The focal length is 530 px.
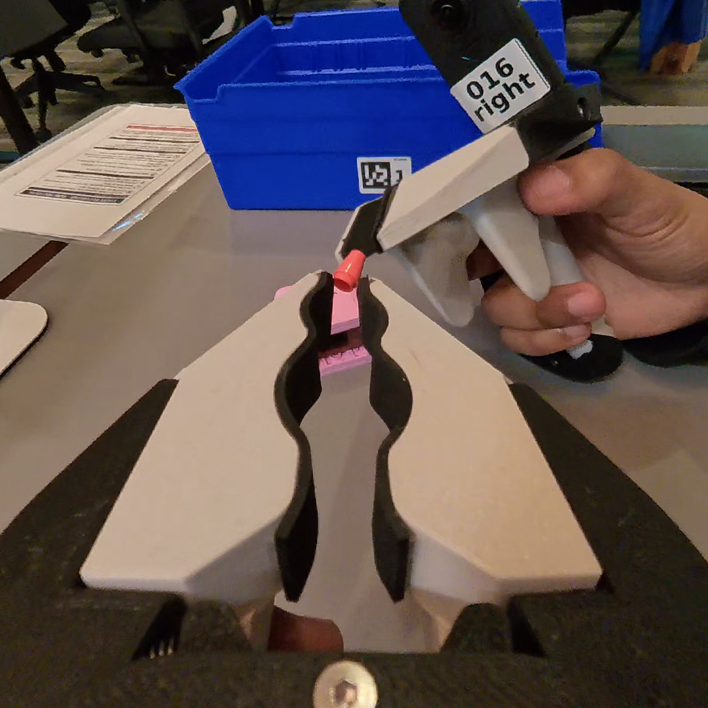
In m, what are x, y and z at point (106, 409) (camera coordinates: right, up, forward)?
(-0.135, -0.030, 0.290)

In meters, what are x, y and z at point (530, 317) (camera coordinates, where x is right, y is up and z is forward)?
(0.079, 0.017, 0.236)

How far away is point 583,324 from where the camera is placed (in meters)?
0.234

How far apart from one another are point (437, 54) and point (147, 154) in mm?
390

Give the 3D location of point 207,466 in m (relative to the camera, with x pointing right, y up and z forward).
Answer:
(-0.022, -0.017, 0.080)

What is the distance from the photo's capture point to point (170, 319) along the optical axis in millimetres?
342

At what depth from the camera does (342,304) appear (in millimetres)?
281

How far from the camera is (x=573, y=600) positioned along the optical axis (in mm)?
64

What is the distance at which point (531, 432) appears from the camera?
8.6 centimetres

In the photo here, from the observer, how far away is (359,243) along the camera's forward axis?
0.156 metres

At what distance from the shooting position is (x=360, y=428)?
267 millimetres

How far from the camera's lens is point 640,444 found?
246 millimetres

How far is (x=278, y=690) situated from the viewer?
0.052 metres

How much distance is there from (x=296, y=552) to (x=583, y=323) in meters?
0.199
